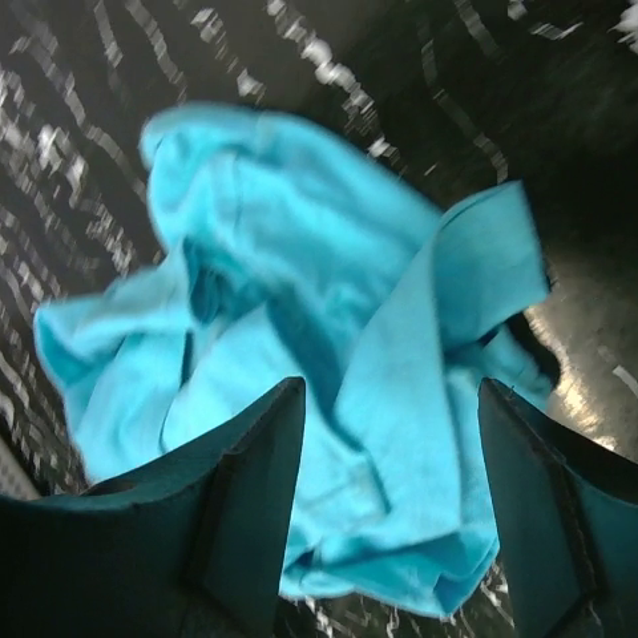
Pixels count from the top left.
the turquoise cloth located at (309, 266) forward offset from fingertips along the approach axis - 8cm.
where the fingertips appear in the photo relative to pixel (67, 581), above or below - Above.
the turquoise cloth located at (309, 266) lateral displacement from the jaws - Left: 3cm.
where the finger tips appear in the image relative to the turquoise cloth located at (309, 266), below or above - Below.
